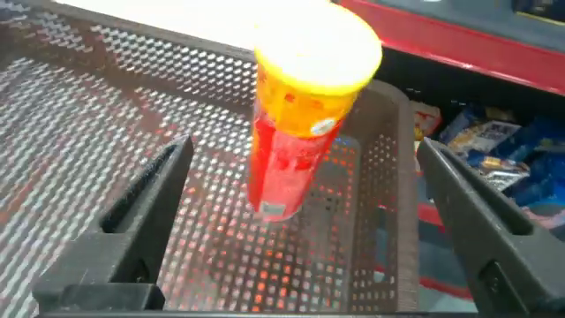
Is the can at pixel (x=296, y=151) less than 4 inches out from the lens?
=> No
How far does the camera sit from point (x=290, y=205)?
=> 11.0 inches
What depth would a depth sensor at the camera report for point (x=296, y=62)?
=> 5.7 inches
